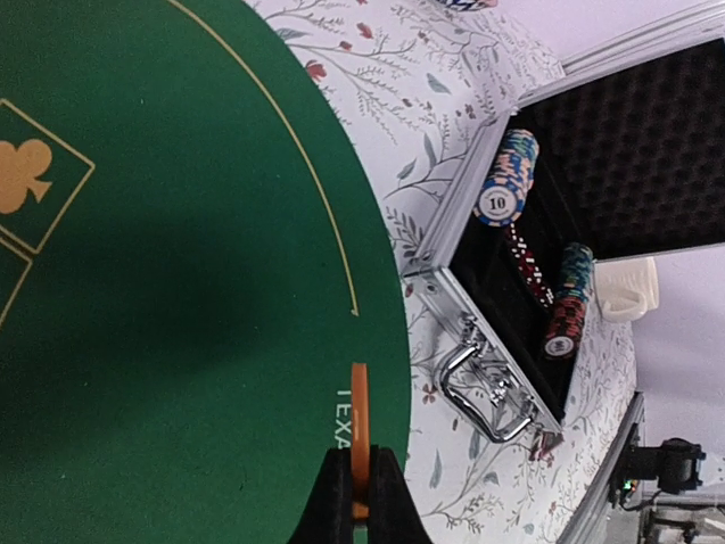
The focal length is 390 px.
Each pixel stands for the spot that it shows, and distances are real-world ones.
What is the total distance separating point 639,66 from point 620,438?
23.24 inches

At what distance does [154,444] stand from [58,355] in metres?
0.049

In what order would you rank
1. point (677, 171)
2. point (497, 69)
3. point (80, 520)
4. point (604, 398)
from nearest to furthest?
point (80, 520) → point (677, 171) → point (497, 69) → point (604, 398)

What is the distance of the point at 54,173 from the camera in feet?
0.370

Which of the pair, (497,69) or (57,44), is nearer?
(57,44)

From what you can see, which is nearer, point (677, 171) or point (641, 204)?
point (677, 171)

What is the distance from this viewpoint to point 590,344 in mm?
445

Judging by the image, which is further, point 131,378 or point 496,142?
point 496,142

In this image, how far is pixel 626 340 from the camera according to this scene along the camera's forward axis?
0.596 metres

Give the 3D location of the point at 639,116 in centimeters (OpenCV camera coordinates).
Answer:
(23.6, -13.1, 25.4)

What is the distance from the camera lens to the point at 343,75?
225mm

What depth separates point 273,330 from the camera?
167mm

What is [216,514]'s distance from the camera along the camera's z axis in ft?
0.434

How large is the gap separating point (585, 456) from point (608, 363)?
0.533 ft

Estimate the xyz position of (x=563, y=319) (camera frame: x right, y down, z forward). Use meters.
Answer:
(0.176, 0.042, 0.307)

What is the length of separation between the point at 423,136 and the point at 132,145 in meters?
0.199

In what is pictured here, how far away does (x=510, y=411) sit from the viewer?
288 mm

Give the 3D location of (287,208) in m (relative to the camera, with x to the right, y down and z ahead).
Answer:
(-0.036, -0.030, 0.182)

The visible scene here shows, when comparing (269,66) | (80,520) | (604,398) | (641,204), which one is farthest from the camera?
(604,398)

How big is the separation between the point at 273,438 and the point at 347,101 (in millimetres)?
193

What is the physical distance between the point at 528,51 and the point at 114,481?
687mm

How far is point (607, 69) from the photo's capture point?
0.233 metres

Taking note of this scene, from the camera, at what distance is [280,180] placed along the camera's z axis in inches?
7.16
